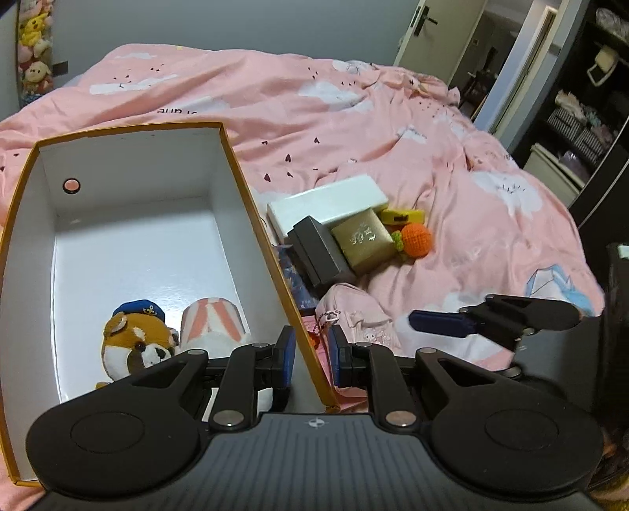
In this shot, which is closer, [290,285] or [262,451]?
[262,451]

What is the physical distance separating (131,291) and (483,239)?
41.5 centimetres

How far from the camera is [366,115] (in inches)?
27.09

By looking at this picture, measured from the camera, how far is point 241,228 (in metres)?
0.252

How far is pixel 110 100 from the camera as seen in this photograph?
401mm

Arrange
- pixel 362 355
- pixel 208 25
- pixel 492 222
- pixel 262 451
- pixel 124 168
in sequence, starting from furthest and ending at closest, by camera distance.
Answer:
pixel 208 25 → pixel 492 222 → pixel 124 168 → pixel 362 355 → pixel 262 451

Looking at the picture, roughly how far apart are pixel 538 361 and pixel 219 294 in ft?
0.917

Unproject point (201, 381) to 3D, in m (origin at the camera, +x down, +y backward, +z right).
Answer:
(0.040, -0.086, -0.038)

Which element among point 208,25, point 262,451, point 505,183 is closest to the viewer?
point 262,451

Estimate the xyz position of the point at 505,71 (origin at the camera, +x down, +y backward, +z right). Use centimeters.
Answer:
(-223.0, -234.9, 222.3)

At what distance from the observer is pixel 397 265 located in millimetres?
358

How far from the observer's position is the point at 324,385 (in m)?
0.168

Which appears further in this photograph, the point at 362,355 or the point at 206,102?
the point at 206,102

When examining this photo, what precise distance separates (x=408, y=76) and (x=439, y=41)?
49.71 inches

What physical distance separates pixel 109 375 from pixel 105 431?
0.171 metres

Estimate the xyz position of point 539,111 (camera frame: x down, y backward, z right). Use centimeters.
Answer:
(-110.0, -145.6, 163.9)

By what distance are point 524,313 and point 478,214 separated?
24.9 cm

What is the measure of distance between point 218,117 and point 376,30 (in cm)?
190.7

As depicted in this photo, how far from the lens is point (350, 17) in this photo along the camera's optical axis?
1.492m

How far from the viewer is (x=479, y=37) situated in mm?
3001

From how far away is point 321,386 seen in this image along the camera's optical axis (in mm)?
170

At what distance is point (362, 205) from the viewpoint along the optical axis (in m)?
0.378

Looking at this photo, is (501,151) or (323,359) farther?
(501,151)
